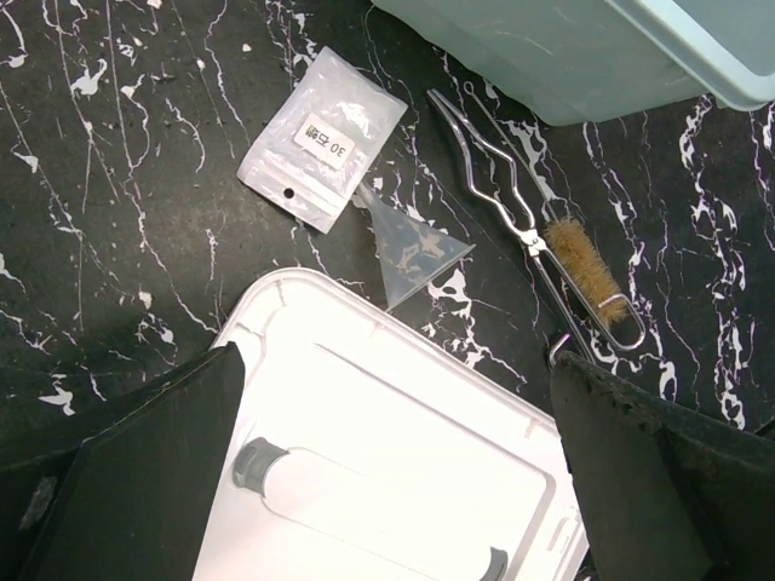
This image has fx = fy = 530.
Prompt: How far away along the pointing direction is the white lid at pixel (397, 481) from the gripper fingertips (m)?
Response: 0.037 meters.

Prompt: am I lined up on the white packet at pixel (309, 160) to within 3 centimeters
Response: No.

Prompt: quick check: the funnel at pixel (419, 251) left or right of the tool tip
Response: Right.

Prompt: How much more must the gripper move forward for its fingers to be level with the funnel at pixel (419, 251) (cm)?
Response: 14.6 centimeters.

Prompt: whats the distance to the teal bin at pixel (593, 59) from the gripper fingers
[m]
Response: 0.209 meters.

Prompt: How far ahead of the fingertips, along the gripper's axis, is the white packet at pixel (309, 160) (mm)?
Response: 160 millimeters.

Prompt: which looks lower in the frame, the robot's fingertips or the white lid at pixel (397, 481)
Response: The white lid at pixel (397, 481).

